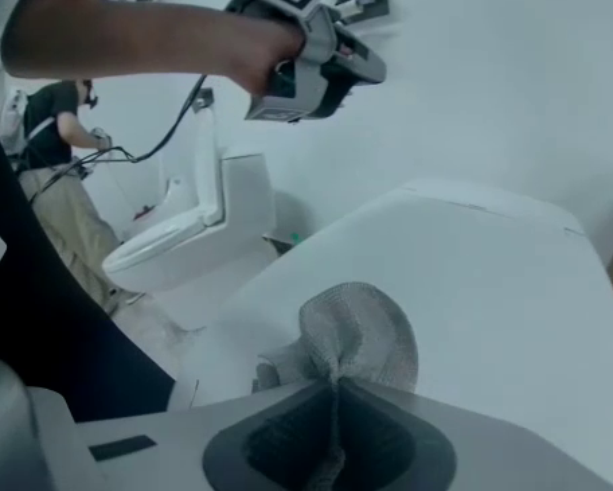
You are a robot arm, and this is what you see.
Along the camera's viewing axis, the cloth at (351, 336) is 10.9 centimetres out.
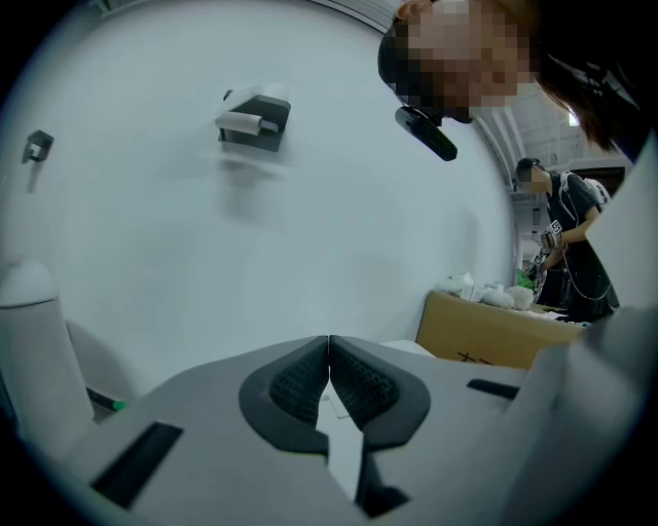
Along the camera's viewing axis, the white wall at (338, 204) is 46.9 centimetres out.
